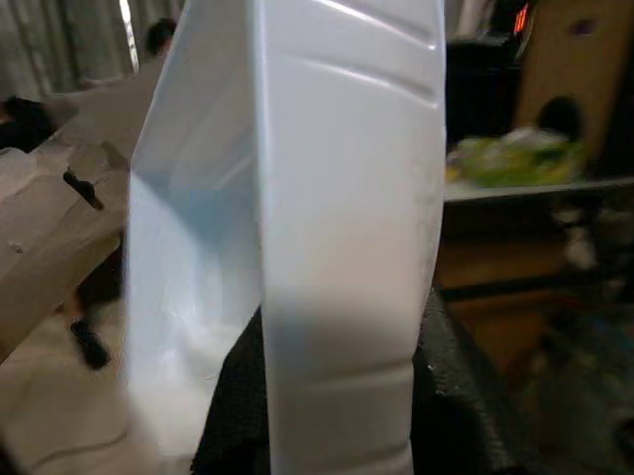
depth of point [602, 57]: 81 cm.
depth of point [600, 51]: 81 cm.
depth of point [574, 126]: 87 cm.
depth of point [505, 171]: 82 cm.
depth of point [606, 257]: 98 cm.
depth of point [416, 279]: 6 cm.
